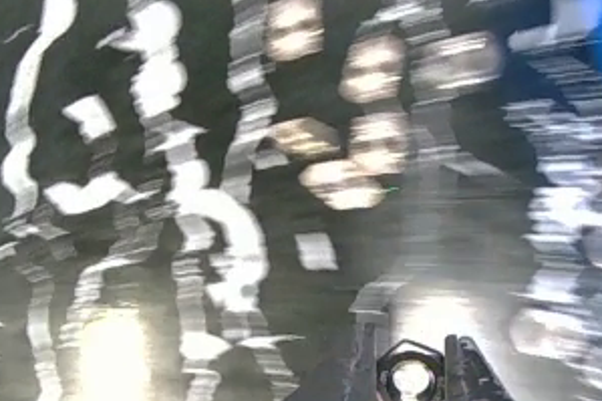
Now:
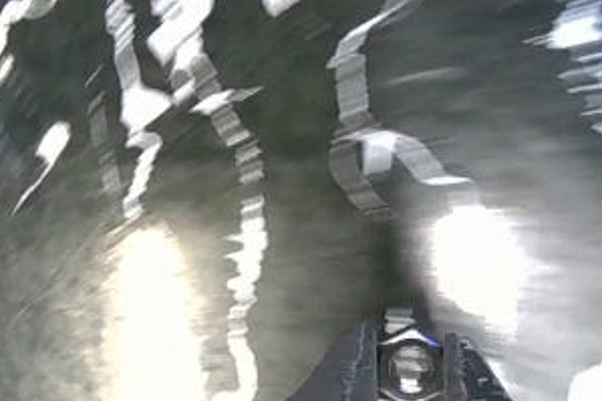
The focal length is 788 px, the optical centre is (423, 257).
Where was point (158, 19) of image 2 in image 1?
[215, 272]
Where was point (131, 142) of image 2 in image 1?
[188, 370]
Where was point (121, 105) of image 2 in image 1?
[181, 340]
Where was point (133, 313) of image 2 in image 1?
out of view
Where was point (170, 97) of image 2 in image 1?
[222, 336]
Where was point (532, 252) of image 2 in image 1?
out of view
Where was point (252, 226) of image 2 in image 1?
out of view
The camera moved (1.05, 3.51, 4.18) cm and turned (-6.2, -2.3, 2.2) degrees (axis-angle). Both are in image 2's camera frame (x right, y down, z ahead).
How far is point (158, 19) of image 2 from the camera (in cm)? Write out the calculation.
In image 1: (215, 272)
Lens distortion: small
Without the rotation = (215, 272) rotated by (6.2, 2.3, -2.2) degrees = (247, 194)
Parallax in y = 194 - 19 = 175 px
Pixels from centre = 194 - 257 = -63 px
Depth = (focal length * move down - pixels from centre * move ahead) / parallax = (788 * 3.51 - (-63) * 4.18) / 175 = (2765.88 - (-263.34)) / 175 = 3029.22 / 175 = 17.3 cm
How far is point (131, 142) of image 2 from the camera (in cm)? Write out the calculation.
In image 1: (188, 370)
Lens distortion: small
Without the rotation = (188, 370) rotated by (6.2, 2.3, -2.2) degrees = (227, 291)
Parallax in y = 291 - 142 = 149 px
Pixels from centre = 291 - 257 = 34 px
Depth = (focal length * move down - pixels from centre * move ahead) / parallax = (788 * 3.51 - 34 * 4.18) / 149 = (2765.88 - 142.12) / 149 = 2623.76 / 149 = 17.6 cm
